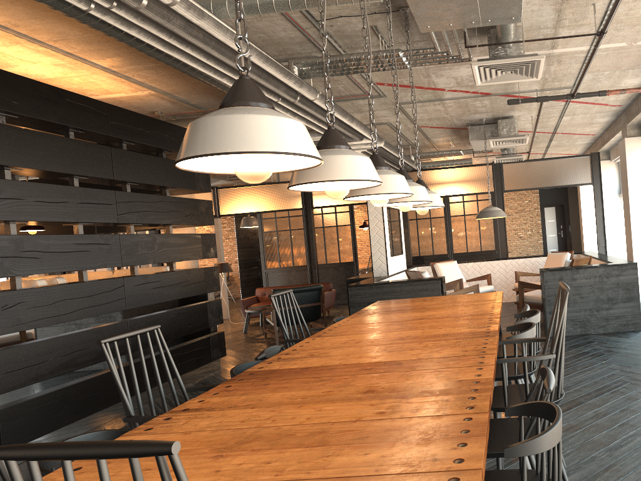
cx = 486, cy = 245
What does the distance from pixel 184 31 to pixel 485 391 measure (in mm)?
2956

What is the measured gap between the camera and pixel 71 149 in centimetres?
417

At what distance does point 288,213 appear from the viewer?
1178 centimetres

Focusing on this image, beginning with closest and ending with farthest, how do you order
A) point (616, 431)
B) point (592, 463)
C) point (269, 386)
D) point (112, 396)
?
point (269, 386)
point (592, 463)
point (616, 431)
point (112, 396)

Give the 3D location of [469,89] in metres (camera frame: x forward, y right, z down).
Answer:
(6.41, -0.20, -1.92)

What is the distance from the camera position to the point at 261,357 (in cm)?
311

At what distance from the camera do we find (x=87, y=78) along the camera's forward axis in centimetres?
495

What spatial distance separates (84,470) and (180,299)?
15.2 feet

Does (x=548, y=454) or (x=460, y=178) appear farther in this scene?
(x=460, y=178)

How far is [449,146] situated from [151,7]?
7.51 m

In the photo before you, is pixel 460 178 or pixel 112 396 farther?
pixel 460 178

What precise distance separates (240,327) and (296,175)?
8.45m

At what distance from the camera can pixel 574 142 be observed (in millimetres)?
11105

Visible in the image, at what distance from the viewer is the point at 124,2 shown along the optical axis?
2764 millimetres

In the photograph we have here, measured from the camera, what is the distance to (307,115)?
5.56 metres

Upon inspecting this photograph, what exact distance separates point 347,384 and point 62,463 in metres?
1.15

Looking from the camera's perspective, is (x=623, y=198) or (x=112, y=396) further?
(x=623, y=198)

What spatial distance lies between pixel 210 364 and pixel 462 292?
3118mm

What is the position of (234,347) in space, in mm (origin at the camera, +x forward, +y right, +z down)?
(7381, -3556, 1447)

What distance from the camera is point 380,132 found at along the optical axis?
8.47 metres

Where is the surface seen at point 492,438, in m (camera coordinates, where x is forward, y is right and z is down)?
(2.19, 0.03, 0.81)

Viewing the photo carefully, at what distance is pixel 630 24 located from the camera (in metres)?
4.72

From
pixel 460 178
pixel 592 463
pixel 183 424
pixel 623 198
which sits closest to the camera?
pixel 183 424
